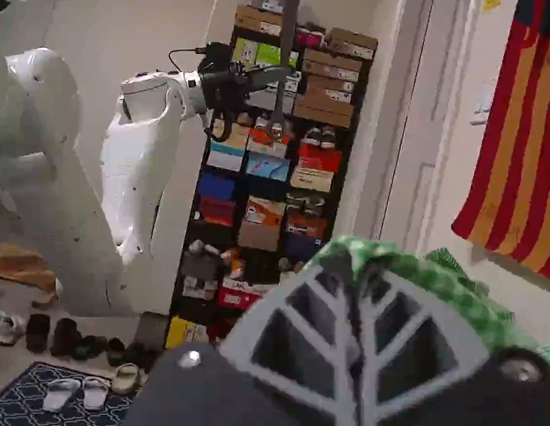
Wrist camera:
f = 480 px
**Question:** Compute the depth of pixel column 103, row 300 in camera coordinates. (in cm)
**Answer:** From where the picture was taken, pixel column 103, row 300 is about 66.7 centimeters away.

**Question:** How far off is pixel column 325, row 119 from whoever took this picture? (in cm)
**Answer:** The distance between the lens and pixel column 325, row 119 is 241.4 centimeters.

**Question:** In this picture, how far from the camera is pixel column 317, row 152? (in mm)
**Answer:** In this image, the depth of pixel column 317, row 152 is roughly 2442 millimeters.

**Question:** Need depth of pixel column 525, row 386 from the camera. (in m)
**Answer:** Pixel column 525, row 386 sits 0.068 meters from the camera.

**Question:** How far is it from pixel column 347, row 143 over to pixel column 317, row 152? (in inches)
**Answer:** Pixel column 317, row 152 lies at a distance from pixel column 347, row 143 of about 6.6 inches.

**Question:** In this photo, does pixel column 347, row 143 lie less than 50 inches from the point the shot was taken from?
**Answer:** No.

